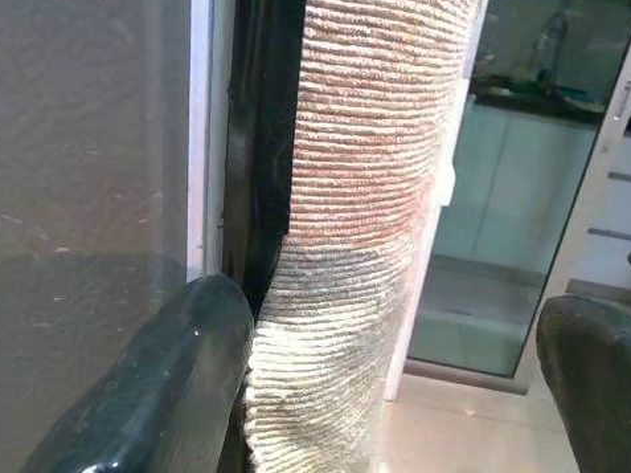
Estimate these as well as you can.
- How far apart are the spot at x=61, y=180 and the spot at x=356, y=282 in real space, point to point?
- about 0.062 meters
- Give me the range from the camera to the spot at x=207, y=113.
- about 0.096 meters
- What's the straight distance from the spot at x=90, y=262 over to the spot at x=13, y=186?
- about 0.020 meters
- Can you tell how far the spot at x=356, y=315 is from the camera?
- about 0.122 meters
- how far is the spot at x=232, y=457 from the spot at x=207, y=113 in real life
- about 0.072 meters
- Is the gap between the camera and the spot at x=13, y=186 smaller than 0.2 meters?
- yes
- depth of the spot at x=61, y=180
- about 0.106 meters
